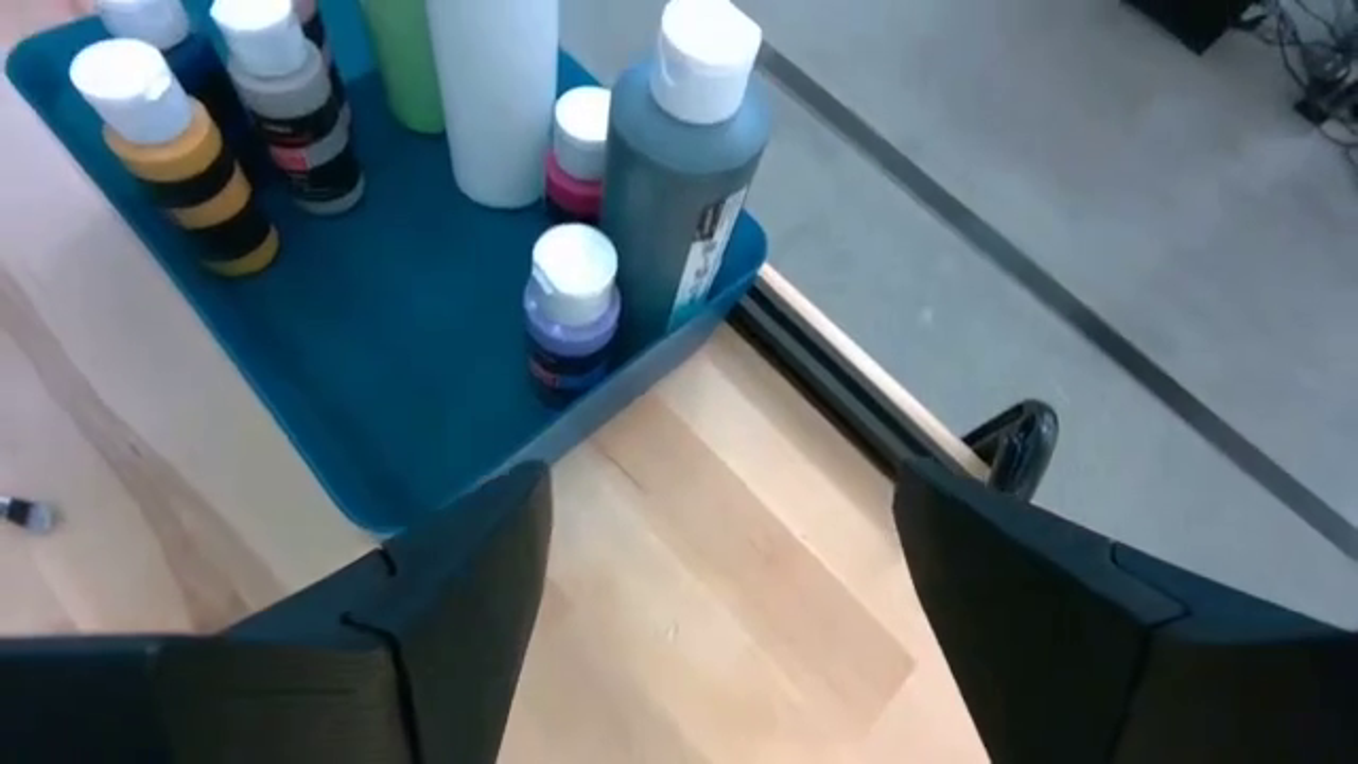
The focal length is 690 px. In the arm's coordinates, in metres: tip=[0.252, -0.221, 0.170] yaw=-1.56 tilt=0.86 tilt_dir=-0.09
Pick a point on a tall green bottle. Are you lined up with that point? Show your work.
Tall green bottle: at (397, 54)
Spot straight below the gripper: (645, 646)
Gap right in the picture ≈ -0.125 m
Gap up in the picture ≈ 0.243 m
Picture right, in the arm's axes = (cos(yaw), sin(yaw)) = (cos(-1.56), sin(-1.56)) = (0.011, -1.000)
Picture up, in the arm's axes = (-sin(yaw), cos(yaw)) = (1.000, 0.011)
Move = gap right · picture right + gap up · picture up = -0.125 · (0.011, -1.000) + 0.243 · (1.000, 0.011) = (0.242, 0.128) m
Target = tip + move = (0.252, -0.221) + (0.242, 0.128) = (0.494, -0.093) m
Distance to move = √(0.242² + 0.128²) = 0.274 m
Lined up (within 0.02 m)? 0.274 ≥ 0.02, so no
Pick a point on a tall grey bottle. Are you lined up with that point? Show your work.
Tall grey bottle: at (690, 119)
Spot straight below the gripper: (645, 646)
Gap right in the picture ≈ -0.003 m
Gap up in the picture ≈ 0.121 m
Picture right, in the arm's axes = (cos(yaw), sin(yaw)) = (cos(-1.56), sin(-1.56)) = (0.011, -1.000)
Picture up, in the arm's axes = (-sin(yaw), cos(yaw)) = (1.000, 0.011)
Move = gap right · picture right + gap up · picture up = -0.003 · (0.011, -1.000) + 0.121 · (1.000, 0.011) = (0.121, 0.004) m
Target = tip + move = (0.252, -0.221) + (0.121, 0.004) = (0.373, -0.217) m
Distance to move = √(0.121² + 0.004²) = 0.121 m
Lined up (within 0.02 m)? 0.121 ≥ 0.02, so no
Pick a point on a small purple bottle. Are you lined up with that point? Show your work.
Small purple bottle: at (573, 293)
Spot straight below the gripper: (645, 646)
Gap right in the picture ≈ -0.034 m
Gap up in the picture ≈ 0.090 m
Picture right, in the arm's axes = (cos(yaw), sin(yaw)) = (cos(-1.56), sin(-1.56)) = (0.011, -1.000)
Picture up, in the arm's axes = (-sin(yaw), cos(yaw)) = (1.000, 0.011)
Move = gap right · picture right + gap up · picture up = -0.034 · (0.011, -1.000) + 0.090 · (1.000, 0.011) = (0.090, 0.035) m
Target = tip + move = (0.252, -0.221) + (0.090, 0.035) = (0.342, -0.186) m
Distance to move = √(0.090² + 0.035²) = 0.097 m
Lined up (within 0.02 m)? 0.097 ≥ 0.02, so no
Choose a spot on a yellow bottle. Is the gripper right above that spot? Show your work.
Yellow bottle: at (162, 136)
Spot straight below the gripper: (645, 646)
Gap right in the picture ≈ -0.180 m
Gap up in the picture ≈ 0.150 m
Picture right, in the arm's axes = (cos(yaw), sin(yaw)) = (cos(-1.56), sin(-1.56)) = (0.011, -1.000)
Picture up, in the arm's axes = (-sin(yaw), cos(yaw)) = (1.000, 0.011)
Move = gap right · picture right + gap up · picture up = -0.180 · (0.011, -1.000) + 0.150 · (1.000, 0.011) = (0.148, 0.182) m
Target = tip + move = (0.252, -0.221) + (0.148, 0.182) = (0.400, -0.039) m
Distance to move = √(0.148² + 0.182²) = 0.235 m
Lined up (within 0.02 m)? 0.235 ≥ 0.02, so no
